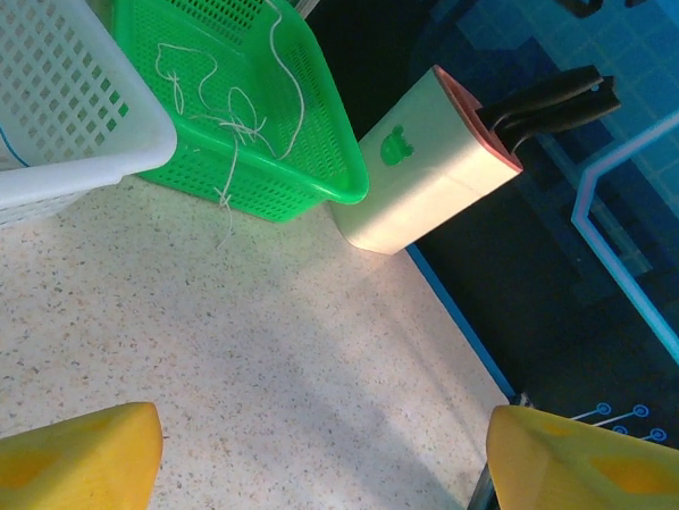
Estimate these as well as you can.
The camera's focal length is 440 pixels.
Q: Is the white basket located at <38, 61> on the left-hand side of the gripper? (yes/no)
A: Yes.
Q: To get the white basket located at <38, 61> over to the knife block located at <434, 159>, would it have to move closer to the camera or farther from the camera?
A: Farther.
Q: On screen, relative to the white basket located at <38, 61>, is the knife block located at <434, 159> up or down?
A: Down.
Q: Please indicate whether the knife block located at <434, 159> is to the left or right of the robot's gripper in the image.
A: Right.
